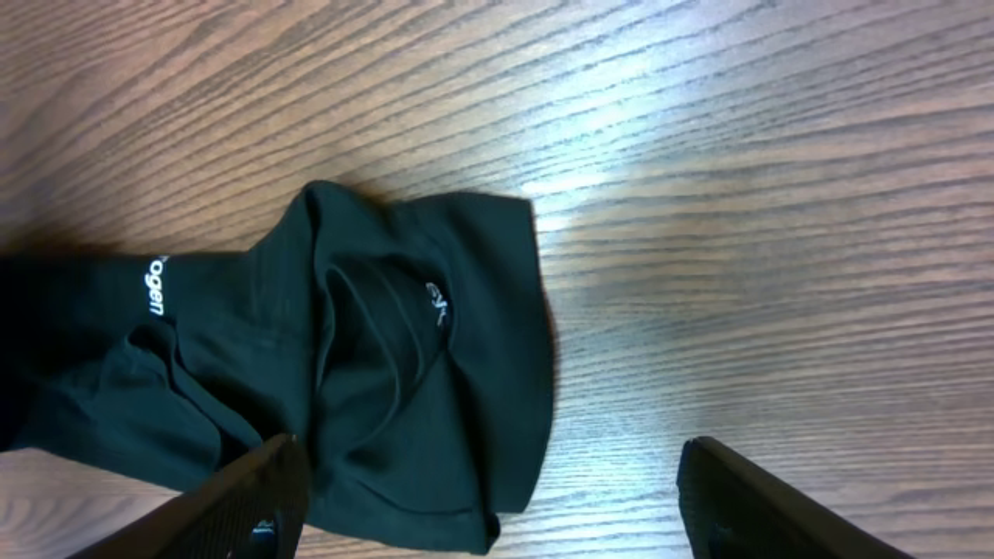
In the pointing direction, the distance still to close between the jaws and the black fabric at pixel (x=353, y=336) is 14 cm.
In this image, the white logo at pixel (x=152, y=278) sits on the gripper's left.
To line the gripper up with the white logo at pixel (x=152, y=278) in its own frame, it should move 20 cm left and 5 cm down.
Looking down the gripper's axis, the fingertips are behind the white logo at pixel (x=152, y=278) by 19 cm.
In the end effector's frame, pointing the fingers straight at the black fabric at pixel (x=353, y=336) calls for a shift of 7 cm left and 6 cm down.
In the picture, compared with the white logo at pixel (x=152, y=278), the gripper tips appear lower.
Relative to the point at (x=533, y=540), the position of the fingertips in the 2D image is higher.
